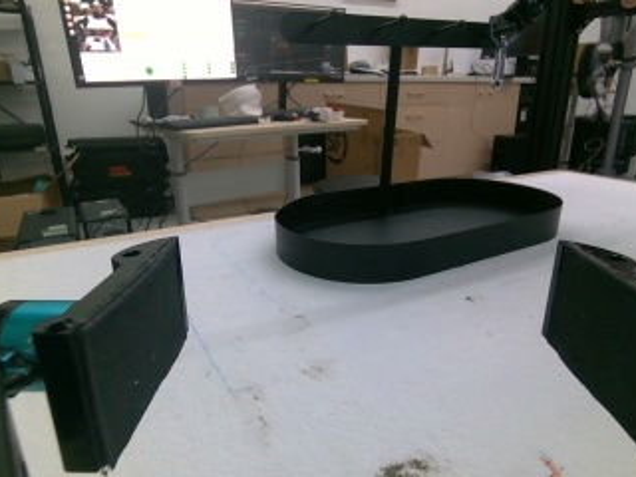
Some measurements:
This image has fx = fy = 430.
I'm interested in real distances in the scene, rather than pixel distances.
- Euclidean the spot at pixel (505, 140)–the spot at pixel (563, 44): 174.9 cm
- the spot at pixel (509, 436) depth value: 18.1 cm
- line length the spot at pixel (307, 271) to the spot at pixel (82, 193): 221.1 cm
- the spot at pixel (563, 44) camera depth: 110.7 cm
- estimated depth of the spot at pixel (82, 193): 219.2 cm
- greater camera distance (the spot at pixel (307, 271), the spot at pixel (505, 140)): The spot at pixel (505, 140)
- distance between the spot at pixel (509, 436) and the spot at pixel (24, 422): 21.0 cm
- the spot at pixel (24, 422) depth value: 18.8 cm
